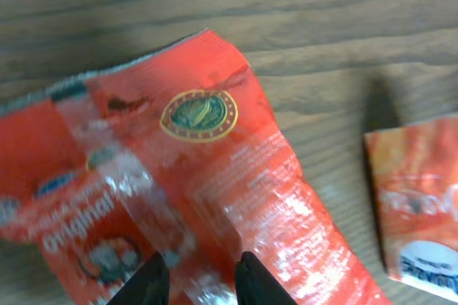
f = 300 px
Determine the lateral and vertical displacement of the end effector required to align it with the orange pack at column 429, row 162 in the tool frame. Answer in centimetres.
right: 9.4 cm, up: 2.0 cm
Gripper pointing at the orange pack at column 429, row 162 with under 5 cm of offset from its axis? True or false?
false
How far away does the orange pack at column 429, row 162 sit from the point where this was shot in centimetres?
11.9 cm
